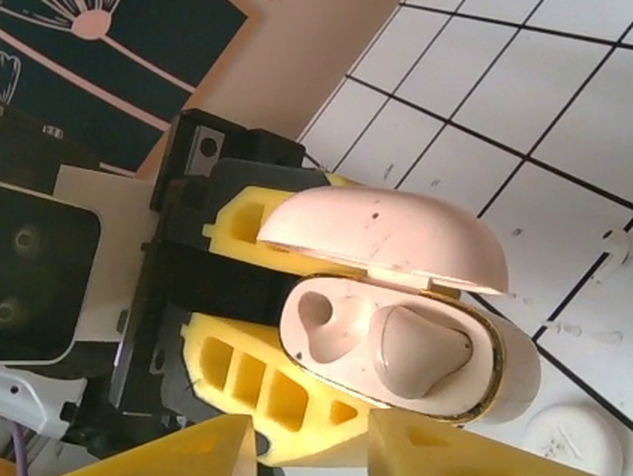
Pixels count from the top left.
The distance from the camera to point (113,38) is 641 millimetres.
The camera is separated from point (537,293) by 375 millimetres.
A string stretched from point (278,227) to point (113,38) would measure 605 millimetres.
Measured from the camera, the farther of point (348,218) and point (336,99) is point (336,99).
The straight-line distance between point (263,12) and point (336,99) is 139 millimetres.
